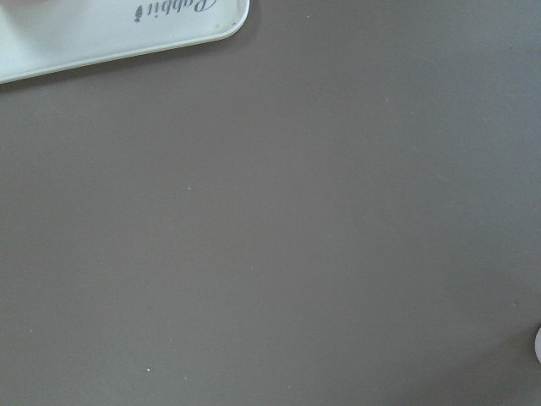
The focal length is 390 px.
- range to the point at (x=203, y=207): 15.3 inches
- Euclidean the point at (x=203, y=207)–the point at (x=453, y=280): 9.8 inches
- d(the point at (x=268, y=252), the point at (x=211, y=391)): 5.8 inches
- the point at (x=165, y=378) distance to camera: 15.2 inches
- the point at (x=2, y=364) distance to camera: 15.6 inches
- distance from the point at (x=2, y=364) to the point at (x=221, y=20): 16.1 inches
